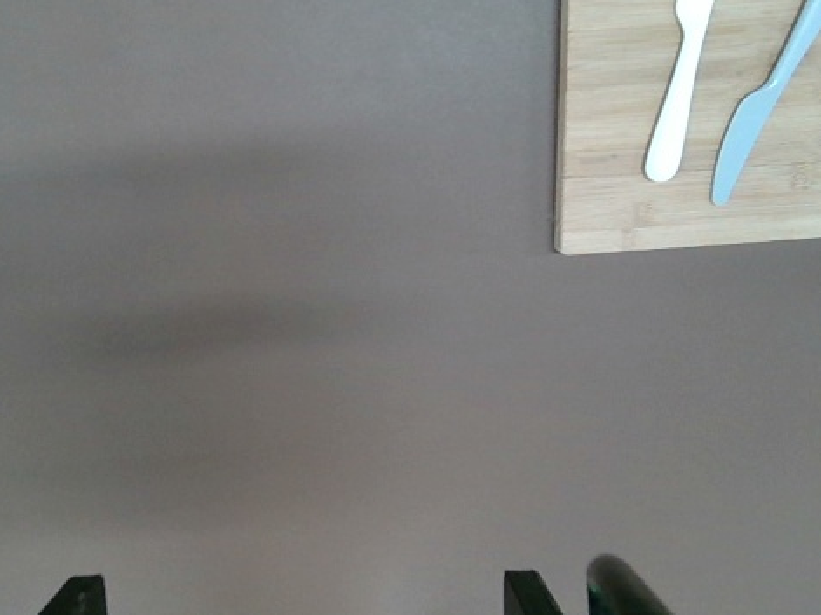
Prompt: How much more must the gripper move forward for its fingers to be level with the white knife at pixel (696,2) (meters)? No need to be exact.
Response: 0.29m ahead.

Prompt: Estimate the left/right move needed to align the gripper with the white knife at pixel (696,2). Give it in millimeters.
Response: Best guess: 235mm to the right.

